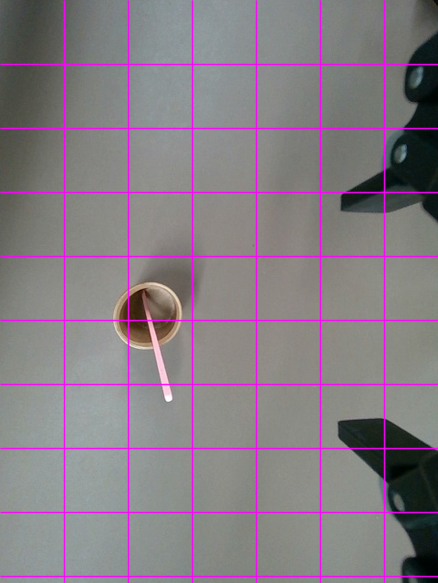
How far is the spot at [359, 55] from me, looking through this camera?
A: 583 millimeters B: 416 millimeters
A
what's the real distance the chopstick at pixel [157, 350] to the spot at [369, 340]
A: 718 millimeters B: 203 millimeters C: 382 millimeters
C
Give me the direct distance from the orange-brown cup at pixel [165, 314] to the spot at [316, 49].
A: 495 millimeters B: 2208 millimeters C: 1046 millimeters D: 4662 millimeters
A
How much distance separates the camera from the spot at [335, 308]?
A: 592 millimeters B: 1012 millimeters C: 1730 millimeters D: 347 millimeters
A
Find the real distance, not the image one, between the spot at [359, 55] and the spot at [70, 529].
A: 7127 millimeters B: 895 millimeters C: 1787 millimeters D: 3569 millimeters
B
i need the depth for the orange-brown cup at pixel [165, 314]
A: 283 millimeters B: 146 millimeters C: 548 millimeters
C
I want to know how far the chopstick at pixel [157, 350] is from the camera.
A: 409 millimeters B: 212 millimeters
A
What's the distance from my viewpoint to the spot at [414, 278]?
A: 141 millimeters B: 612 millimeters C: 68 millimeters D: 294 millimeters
B
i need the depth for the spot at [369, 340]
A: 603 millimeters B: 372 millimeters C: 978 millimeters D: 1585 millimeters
A
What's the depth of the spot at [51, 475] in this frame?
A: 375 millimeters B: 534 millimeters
B
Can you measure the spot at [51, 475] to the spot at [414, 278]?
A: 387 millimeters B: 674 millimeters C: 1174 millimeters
B
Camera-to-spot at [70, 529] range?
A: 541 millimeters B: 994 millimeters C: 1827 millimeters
A
